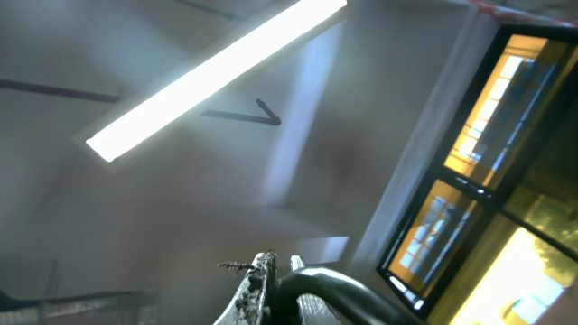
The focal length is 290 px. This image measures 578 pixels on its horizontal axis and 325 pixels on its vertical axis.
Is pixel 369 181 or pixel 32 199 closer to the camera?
pixel 32 199

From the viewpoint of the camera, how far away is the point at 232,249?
105.64 inches

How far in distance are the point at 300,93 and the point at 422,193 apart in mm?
1659

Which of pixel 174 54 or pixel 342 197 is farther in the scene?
pixel 342 197

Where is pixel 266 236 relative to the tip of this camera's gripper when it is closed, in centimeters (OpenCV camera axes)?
(-18.7, 68.2, 267.0)

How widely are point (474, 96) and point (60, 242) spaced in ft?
10.425

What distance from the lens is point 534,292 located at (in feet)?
7.125

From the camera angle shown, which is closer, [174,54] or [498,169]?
[174,54]

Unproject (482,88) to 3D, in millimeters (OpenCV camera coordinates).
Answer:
(1449, -533, 2149)

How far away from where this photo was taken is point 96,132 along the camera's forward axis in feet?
3.765

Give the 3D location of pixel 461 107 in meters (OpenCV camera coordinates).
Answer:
(1.401, -0.427, 2.341)

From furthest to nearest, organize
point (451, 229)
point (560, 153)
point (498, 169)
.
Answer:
point (451, 229), point (498, 169), point (560, 153)

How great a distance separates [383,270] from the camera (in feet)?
10.817

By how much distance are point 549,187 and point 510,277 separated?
30.84 inches

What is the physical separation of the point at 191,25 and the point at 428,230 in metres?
2.668

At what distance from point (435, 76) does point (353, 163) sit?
91.4 cm

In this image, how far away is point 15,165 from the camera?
1.644 m

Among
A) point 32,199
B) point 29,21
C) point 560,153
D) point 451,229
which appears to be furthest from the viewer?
point 451,229

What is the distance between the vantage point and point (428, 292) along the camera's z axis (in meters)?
2.837

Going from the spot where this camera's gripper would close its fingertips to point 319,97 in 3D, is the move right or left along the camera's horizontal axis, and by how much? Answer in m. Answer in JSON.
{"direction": "right", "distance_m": 0.232}

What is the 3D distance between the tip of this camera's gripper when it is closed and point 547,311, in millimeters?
613

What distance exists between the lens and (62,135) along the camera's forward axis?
1.634 meters

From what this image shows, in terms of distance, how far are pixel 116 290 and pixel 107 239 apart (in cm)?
54.5

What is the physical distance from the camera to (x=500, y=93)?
2.172m

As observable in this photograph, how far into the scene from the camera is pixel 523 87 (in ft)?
6.794

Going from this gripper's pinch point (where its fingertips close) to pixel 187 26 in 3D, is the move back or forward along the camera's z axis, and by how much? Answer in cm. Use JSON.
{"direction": "forward", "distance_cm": 139.9}

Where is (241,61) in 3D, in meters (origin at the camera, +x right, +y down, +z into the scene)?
(-0.165, -0.362, 1.068)
